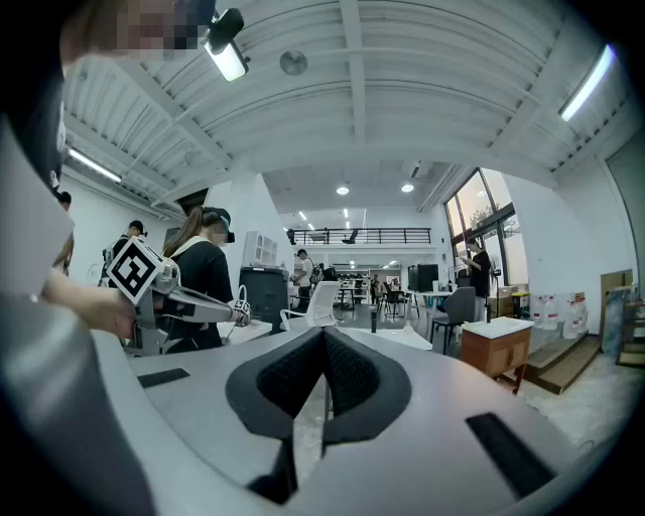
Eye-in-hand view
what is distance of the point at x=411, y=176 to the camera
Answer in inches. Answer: ~189 inches
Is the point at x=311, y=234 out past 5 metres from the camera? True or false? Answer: true
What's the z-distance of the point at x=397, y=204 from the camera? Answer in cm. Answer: ~665 centimetres
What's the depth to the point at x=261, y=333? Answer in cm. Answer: ~109 centimetres
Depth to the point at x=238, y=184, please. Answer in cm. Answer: ~180 centimetres
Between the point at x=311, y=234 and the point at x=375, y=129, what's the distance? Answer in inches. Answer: ~236 inches
